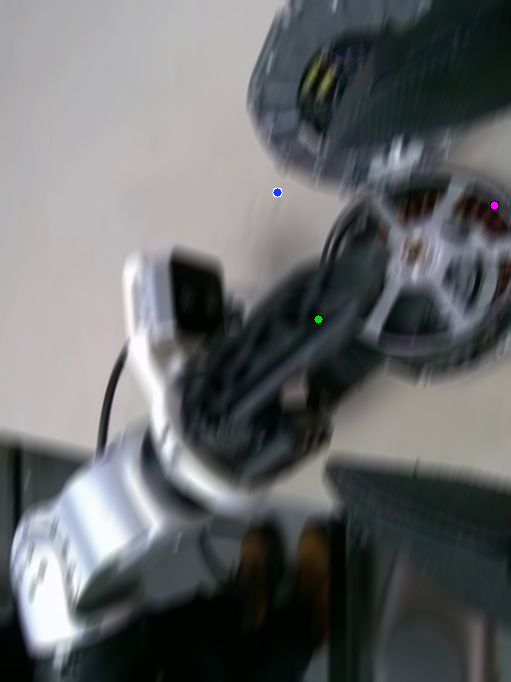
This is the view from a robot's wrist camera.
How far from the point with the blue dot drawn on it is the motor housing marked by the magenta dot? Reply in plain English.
In the real scene, the motor housing marked by the magenta dot and the point with the blue dot drawn on it are separated by 13.6 centimeters, point to point.
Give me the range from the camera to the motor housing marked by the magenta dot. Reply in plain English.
The camera depth at the motor housing marked by the magenta dot is 19.5 centimeters.
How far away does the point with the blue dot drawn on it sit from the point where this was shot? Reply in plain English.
From the viewpoint of this photo, the point with the blue dot drawn on it is 29.6 centimeters away.
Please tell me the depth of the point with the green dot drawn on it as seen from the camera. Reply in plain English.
The distance between the lens and the point with the green dot drawn on it is 13.6 centimeters.
